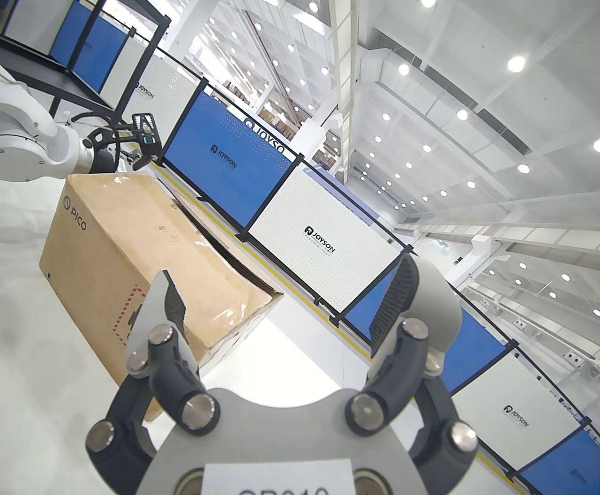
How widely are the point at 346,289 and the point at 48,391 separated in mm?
2436

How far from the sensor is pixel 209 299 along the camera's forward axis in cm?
27.7

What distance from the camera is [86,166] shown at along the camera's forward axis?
1.129ft

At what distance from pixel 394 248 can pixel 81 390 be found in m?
2.424

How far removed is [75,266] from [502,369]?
3.260m

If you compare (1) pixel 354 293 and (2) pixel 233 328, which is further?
(1) pixel 354 293

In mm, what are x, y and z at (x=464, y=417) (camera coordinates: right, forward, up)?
(1844, 2311, -1789)

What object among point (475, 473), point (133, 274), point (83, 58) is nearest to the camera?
point (133, 274)

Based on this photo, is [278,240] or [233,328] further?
[278,240]

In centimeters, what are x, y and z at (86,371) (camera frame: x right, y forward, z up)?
(-26.8, 28.2, -15.7)

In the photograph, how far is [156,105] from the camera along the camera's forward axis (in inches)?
103.48

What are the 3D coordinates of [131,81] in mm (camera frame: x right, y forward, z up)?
(-546, 713, 573)

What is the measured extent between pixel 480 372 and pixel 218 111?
3995mm

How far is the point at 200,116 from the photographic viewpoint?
260.5cm

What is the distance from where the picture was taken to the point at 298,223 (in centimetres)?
255.1

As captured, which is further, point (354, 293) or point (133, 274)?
point (354, 293)

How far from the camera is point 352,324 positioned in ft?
8.285

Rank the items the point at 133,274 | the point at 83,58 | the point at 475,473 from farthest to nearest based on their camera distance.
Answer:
the point at 83,58 → the point at 475,473 → the point at 133,274

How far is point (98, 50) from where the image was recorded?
245.3 cm

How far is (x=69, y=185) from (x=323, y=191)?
7.531ft

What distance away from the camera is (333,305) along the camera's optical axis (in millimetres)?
2555

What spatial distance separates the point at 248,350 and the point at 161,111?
322.8cm

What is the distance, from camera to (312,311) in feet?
7.456
